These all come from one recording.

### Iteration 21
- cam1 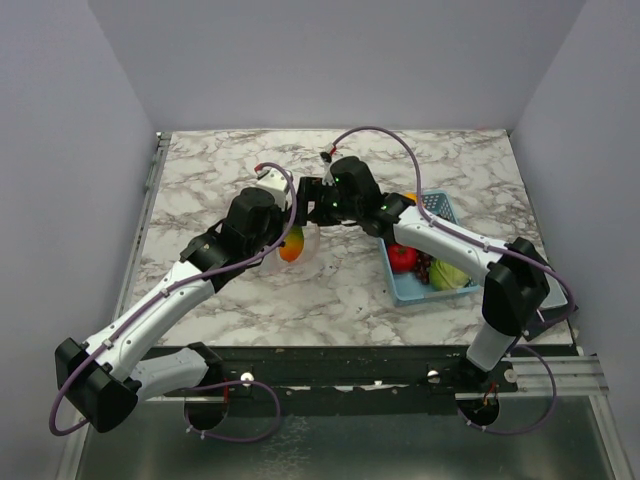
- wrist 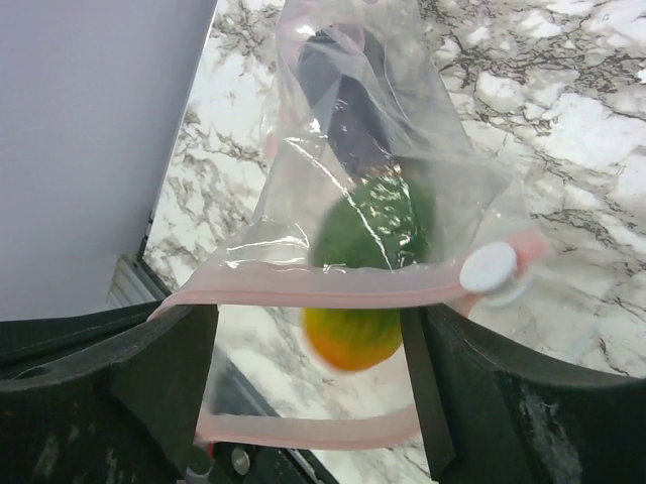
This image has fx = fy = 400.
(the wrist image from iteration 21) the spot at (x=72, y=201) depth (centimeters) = 54.1

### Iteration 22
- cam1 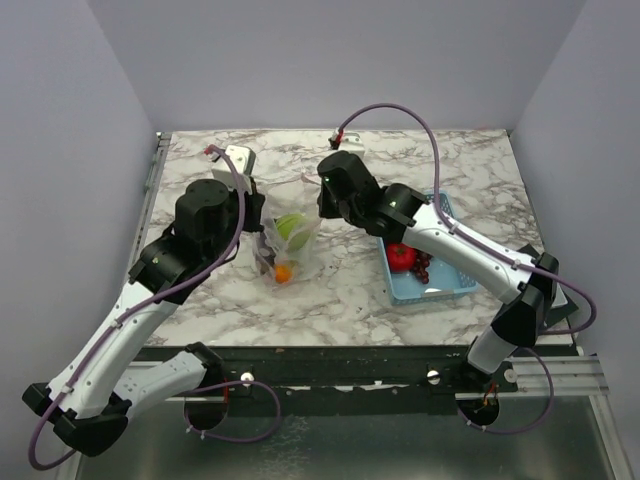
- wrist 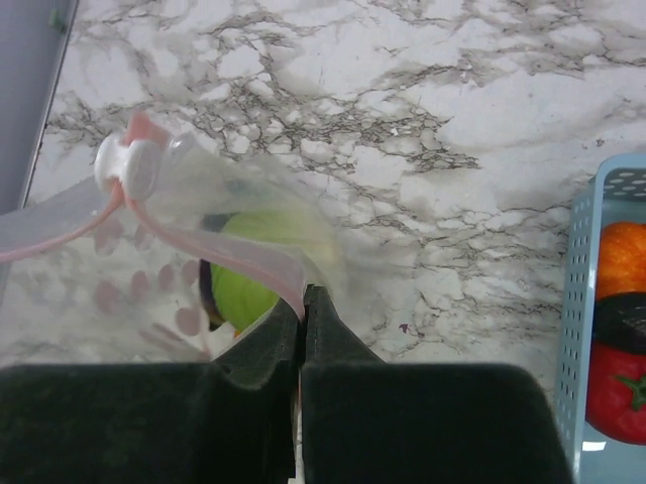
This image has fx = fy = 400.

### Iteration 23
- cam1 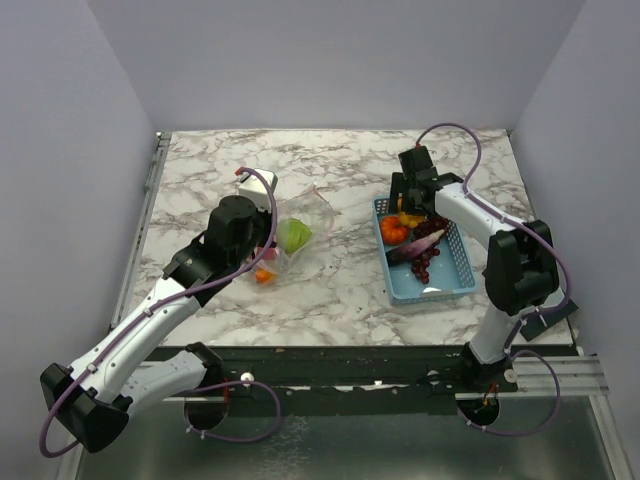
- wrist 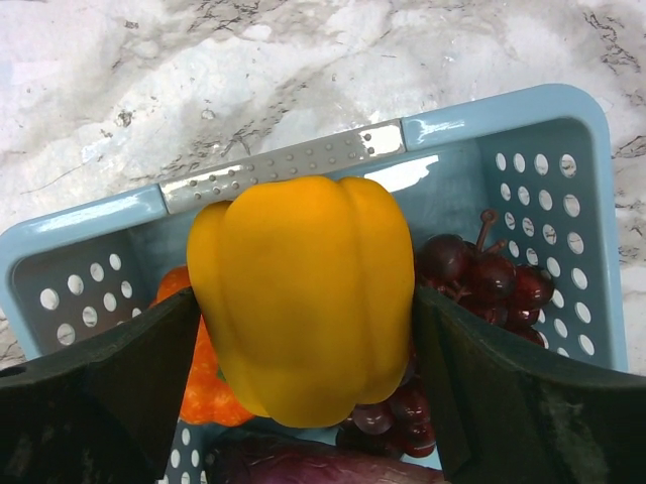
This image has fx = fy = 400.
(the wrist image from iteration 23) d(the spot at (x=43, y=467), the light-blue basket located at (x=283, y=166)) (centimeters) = 9.2
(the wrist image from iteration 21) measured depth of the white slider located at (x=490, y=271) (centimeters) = 10.4
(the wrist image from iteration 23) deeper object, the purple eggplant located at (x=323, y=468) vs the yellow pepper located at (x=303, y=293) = purple eggplant
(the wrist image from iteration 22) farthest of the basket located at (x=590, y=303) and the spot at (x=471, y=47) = spot at (x=471, y=47)
